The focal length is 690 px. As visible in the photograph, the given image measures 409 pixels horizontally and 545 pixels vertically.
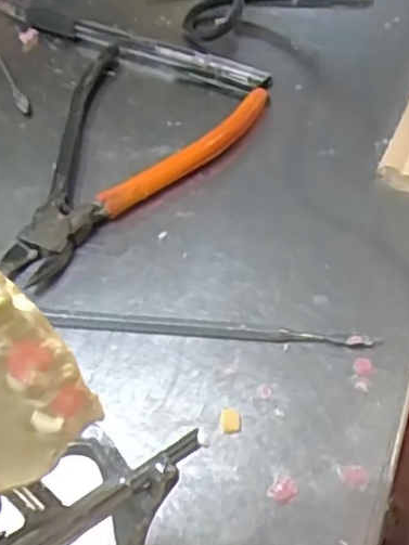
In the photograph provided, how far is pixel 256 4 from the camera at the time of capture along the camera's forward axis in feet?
1.287

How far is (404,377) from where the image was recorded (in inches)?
10.22

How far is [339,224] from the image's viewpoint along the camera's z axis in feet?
1.014

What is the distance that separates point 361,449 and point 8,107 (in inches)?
9.29

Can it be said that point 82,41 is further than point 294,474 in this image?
Yes

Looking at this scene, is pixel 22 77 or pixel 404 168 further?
pixel 22 77

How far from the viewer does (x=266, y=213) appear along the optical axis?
0.312 m

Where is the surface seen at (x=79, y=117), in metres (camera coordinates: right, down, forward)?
(-0.058, -0.071, 0.338)

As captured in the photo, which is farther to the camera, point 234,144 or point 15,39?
point 15,39

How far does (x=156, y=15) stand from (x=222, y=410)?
241 millimetres

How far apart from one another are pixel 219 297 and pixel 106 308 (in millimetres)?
46

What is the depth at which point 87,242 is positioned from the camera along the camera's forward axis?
300mm

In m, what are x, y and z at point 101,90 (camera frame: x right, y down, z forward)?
(-0.050, -0.089, 0.359)

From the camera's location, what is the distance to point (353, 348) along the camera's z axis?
10.44 inches

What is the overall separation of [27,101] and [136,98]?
5.2 centimetres

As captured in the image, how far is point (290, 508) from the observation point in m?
0.228

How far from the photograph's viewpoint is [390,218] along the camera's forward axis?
313mm

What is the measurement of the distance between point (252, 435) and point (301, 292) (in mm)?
68

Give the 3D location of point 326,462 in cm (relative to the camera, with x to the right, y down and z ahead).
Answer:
(4.3, 6.8, 23.8)

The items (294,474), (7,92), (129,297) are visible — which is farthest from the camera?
(7,92)

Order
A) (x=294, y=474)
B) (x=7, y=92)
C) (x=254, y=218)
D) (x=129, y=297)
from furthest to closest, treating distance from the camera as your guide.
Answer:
(x=7, y=92)
(x=254, y=218)
(x=129, y=297)
(x=294, y=474)

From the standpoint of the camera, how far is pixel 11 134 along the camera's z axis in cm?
34.3

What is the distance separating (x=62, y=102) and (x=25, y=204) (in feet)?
0.235
